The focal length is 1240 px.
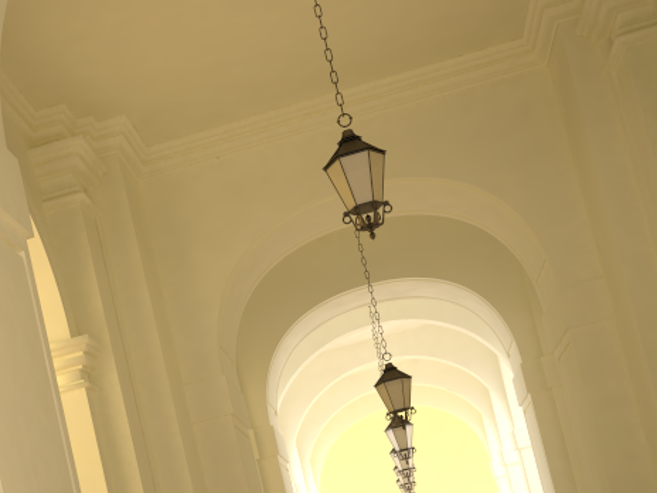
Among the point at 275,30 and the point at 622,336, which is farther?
the point at 622,336

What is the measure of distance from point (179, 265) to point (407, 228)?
5.33m

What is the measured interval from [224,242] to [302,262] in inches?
182

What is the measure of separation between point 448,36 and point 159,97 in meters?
2.94

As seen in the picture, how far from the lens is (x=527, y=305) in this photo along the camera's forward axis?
1785 cm

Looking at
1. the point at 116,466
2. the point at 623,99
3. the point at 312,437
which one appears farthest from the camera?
the point at 312,437

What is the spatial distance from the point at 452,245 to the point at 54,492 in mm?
12997

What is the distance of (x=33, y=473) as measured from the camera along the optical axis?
17.3 ft

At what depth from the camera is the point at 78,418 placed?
11175mm

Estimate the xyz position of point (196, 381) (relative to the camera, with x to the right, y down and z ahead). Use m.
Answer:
(-1.41, 1.43, 13.33)

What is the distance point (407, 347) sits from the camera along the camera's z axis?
2699cm

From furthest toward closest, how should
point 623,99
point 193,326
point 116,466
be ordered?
point 193,326
point 623,99
point 116,466

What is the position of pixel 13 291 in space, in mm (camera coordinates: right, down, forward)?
(-1482, 195, 5827)

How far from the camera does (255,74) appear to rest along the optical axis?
12834 mm

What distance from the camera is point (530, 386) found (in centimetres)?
1752

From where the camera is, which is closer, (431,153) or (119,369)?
(119,369)

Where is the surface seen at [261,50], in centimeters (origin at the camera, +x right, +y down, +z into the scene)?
(-66, -181, 1237)

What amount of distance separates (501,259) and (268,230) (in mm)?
5237

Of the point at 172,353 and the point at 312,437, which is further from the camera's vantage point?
the point at 312,437

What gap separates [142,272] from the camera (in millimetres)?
12656

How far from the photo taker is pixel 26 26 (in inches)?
421

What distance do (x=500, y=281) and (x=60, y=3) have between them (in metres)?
9.07

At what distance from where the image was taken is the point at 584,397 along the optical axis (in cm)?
1315
